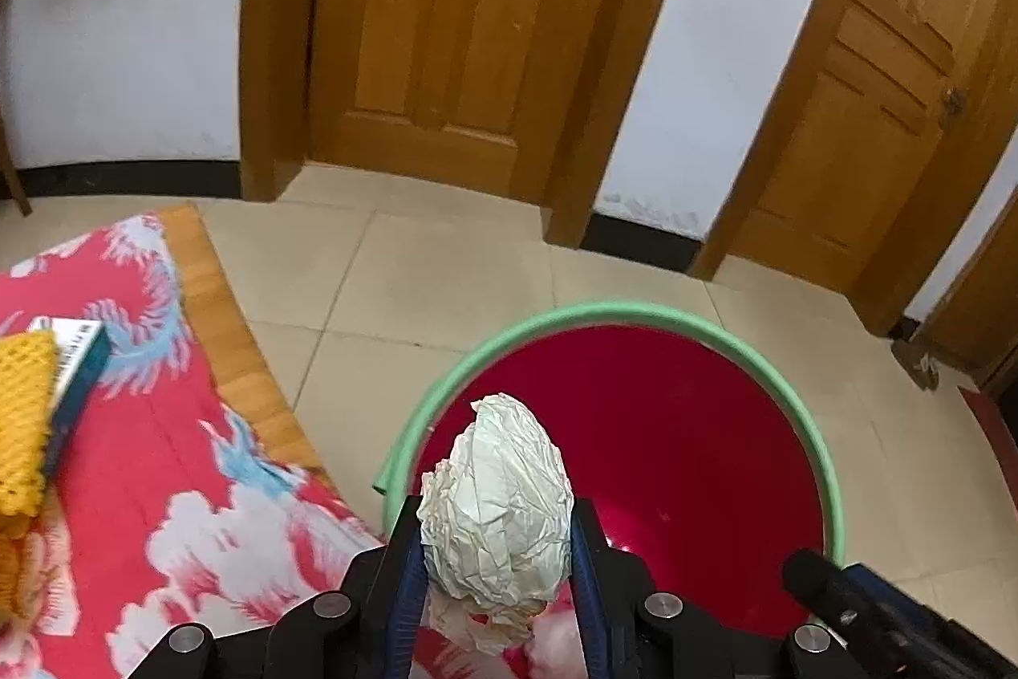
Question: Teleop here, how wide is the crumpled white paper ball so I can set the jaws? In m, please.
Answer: It's about 0.032 metres across.

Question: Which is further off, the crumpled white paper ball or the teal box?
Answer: the teal box

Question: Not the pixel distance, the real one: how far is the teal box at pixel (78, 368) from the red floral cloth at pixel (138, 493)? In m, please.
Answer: Around 0.069 metres, point to point.

